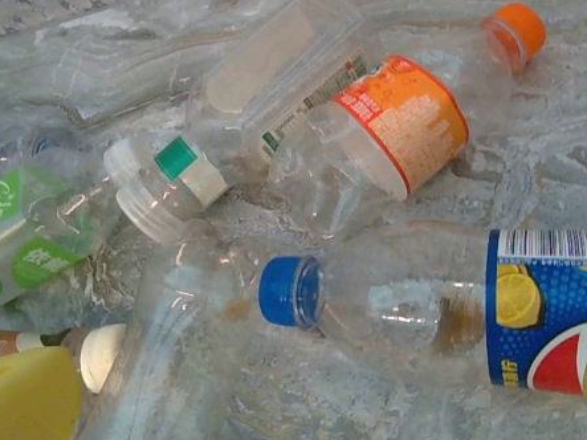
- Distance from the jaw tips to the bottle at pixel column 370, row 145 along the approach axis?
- Roughly 140 mm.
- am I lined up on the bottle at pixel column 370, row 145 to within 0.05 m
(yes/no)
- yes
